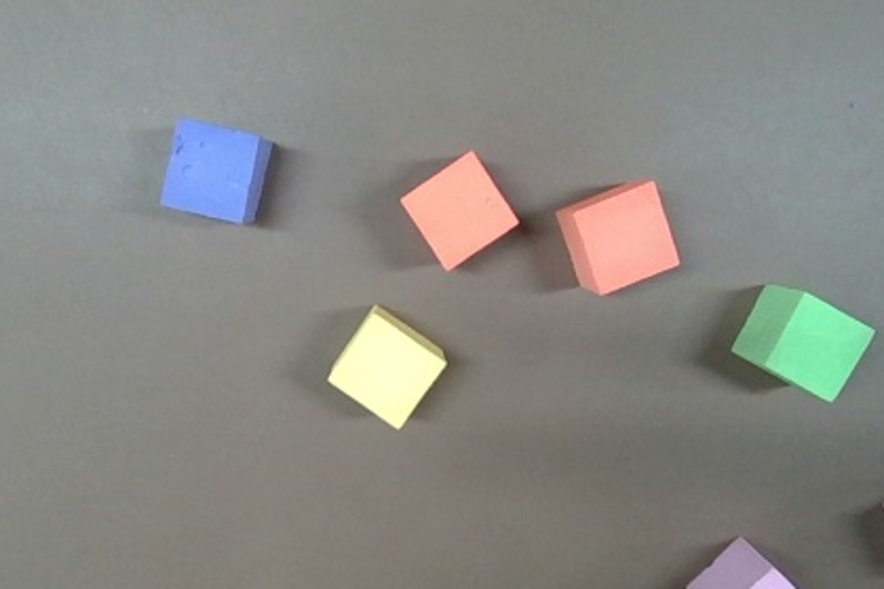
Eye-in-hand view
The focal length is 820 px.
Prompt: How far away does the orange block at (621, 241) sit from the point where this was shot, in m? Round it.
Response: 0.57 m

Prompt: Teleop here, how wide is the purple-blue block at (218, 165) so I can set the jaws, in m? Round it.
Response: 0.07 m

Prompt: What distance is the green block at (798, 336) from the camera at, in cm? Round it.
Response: 58 cm

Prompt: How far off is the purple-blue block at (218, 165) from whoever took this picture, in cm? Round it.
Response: 56 cm

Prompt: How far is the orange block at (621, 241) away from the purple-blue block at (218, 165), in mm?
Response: 284 mm

